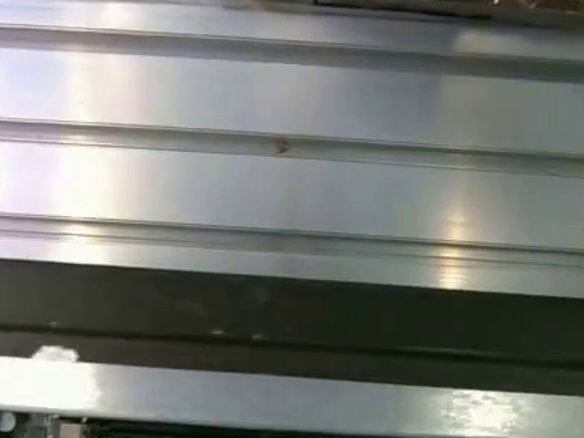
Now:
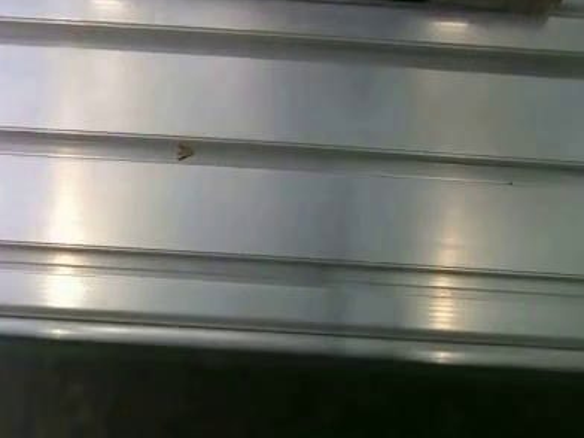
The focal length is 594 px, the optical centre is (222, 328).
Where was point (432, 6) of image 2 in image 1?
[495, 23]
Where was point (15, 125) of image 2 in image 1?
[148, 124]
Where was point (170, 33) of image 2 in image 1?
[275, 45]
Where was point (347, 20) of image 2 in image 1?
[423, 34]
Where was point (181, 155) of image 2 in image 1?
[279, 149]
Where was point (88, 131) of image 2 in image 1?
[209, 129]
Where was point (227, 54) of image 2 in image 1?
[322, 64]
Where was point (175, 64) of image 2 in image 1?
[279, 72]
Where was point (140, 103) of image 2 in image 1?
[251, 105]
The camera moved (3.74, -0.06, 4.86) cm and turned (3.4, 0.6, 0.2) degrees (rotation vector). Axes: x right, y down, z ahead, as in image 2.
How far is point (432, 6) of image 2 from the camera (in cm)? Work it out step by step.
In image 1: (495, 23)
Lens distortion: small
Corrected for the turn = (495, 23) rotated by (-3.4, -0.6, -0.2) degrees = (479, 67)
Shift in y = 67 - 6 = 61 px
Pixels from centre = 67 - 328 = -261 px
Depth = (focal length · move down - pixels from centre · move ahead) / shift = (594 · (-0.06) - (-261) · 4.86) / 61 = (-35.64 - (-1268.46)) / 61 = 1232.82 / 61 = 20.2 cm
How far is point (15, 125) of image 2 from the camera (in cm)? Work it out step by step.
In image 1: (148, 124)
Lens distortion: small
Corrected for the turn = (148, 124) rotated by (-3.4, -0.6, -0.2) degrees = (142, 163)
Shift in x = 142 - 15 = 127 px
Pixels from centre = 142 - 222 = -80 px
Depth = (focal length · move right - pixels from centre · move ahead) / shift = (594 · 3.74 - (-80) · 4.86) / 127 = (2221.56 - (-388.8)) / 127 = 2610.36 / 127 = 20.6 cm
